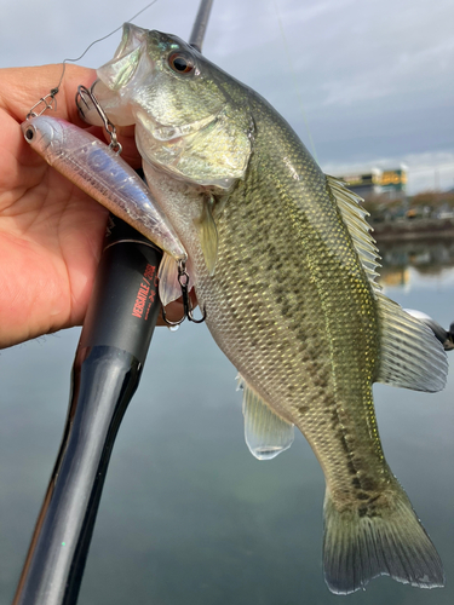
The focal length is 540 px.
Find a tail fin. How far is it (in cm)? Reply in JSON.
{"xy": [378, 546], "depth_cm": 21.2}
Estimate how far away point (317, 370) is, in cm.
21.1
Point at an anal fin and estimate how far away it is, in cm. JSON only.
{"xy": [264, 426], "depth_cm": 22.2}
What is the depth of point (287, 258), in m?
0.207
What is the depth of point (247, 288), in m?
0.206
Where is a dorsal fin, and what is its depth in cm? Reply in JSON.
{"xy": [357, 226], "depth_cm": 22.4}
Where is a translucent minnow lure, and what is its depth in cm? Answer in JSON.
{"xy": [102, 178], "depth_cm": 19.3}
